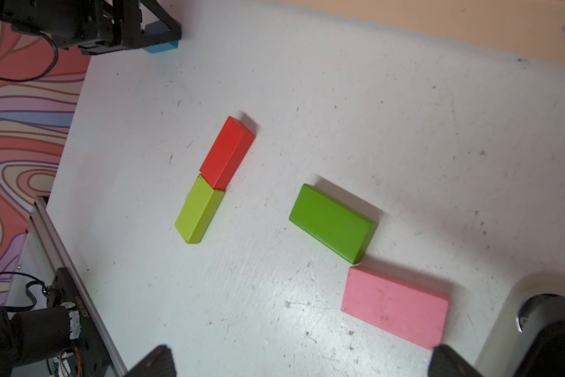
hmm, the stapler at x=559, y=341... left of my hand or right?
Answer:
Right.
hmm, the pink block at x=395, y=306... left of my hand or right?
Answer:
Right.
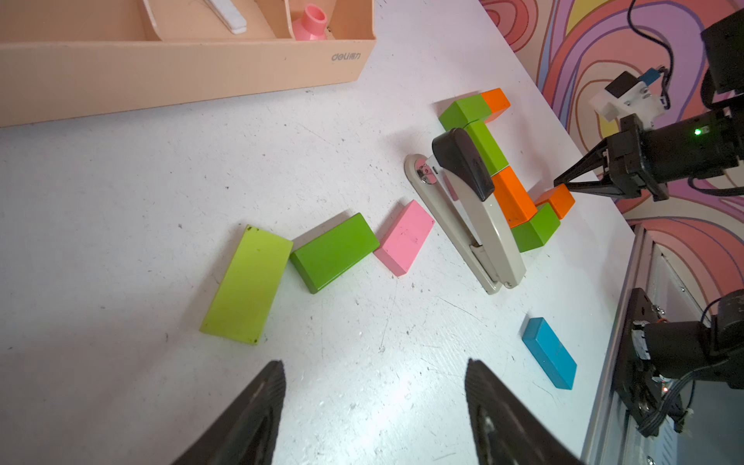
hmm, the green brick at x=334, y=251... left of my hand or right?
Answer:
Left.
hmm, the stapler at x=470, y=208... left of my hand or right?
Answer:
Right.
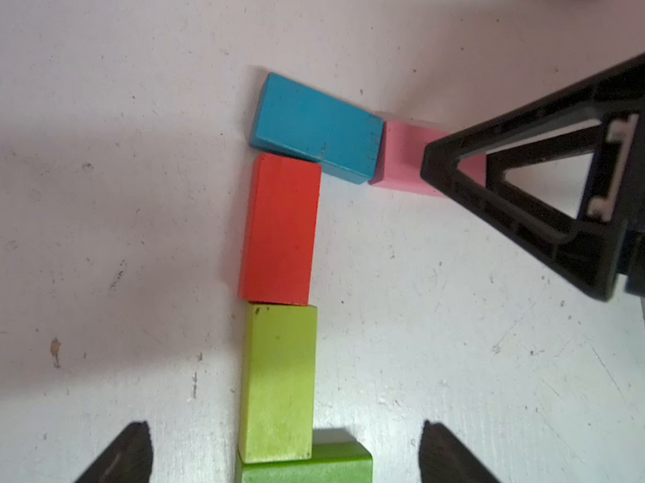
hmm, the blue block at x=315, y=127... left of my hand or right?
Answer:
Right.
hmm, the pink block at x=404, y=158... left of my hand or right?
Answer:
Right.
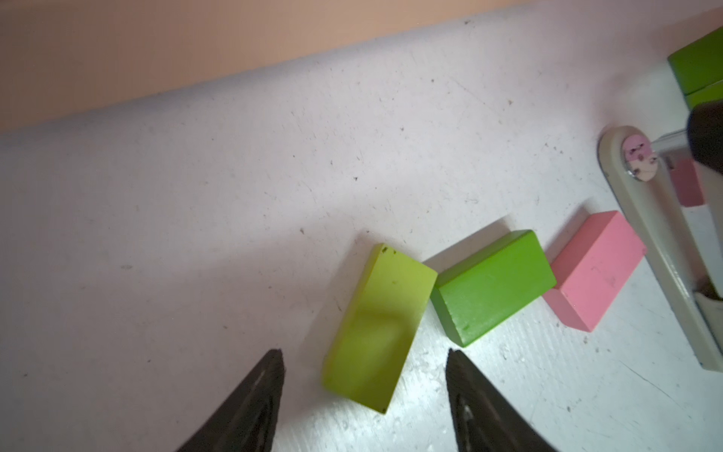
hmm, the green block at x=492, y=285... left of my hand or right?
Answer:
Right.
